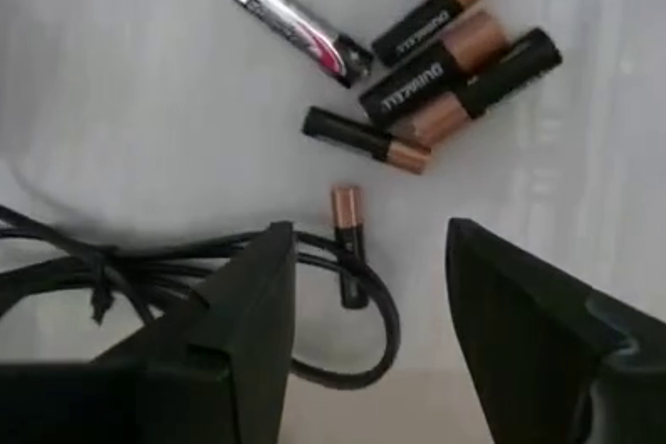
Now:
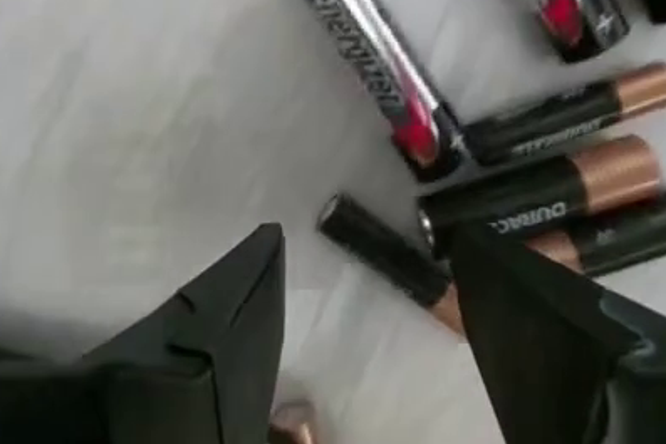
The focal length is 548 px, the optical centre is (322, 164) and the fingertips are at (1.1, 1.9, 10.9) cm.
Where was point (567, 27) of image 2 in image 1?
out of view
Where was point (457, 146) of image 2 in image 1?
[357, 62]
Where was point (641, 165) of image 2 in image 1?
[489, 29]
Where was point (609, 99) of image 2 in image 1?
out of view
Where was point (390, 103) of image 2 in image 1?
[312, 52]
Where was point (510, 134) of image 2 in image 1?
[392, 41]
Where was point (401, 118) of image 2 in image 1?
[321, 58]
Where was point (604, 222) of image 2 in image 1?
[472, 73]
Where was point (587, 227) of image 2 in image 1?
[463, 81]
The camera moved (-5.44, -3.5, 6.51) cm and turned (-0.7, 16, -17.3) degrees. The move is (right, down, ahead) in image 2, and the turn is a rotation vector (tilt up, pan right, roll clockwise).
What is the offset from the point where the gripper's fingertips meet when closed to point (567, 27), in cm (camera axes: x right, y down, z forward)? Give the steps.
Match in image 1: out of view, so can't triangulate
Estimated depth ≈ 10.7 cm
Right of the camera = (x − centre x) × depth ÷ focal length = (567 − 322) × 10.7 ÷ 548 = 4.8 cm
Down from the camera = (y − centre y) × depth ÷ focal length = (27 − 164) × 10.7 ÷ 548 = -2.7 cm
From the fingertips = (right, down, depth) − fingertips = (4.8, -2.7, 10.7) − (1.1, 1.9, 10.9) = (3.7, -4.6, -0.2) cm
Between the fingers? no
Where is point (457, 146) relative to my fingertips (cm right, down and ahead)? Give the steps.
Match in image 1: (357, 62)
Lens distortion: small
Without the rotation = (357, 62) rotated by (0.7, -16, 17.3) degrees = (235, 46)
Parallax in x = 235 − 457 = -222 px
Pixels from centre = 235 − 322 = -87 px
Depth = (focal length × move right − pixels from centre × move ahead) ÷ parallax = (548 × (-5.44) − (-87) × 6.51) ÷ (-222) = (-2981.12 − (-566.37)) ÷ (-222) = -2414.75 ÷ (-222) = 10.9 cm
Right of the camera = (x − centre x) × depth ÷ focal length = (457 − 322) × 10.9 ÷ 548 = 2.7 cm
Down from the camera = (y − centre y) × depth ÷ focal length = (146 − 164) × 10.9 ÷ 548 = -0.4 cm
From the fingertips = (right, down, depth) − fingertips = (2.7, -0.4, 10.9) − (1.1, 1.9, 10.9) = (1.6, -2.3, 0.0) cm
Between the fingers? no
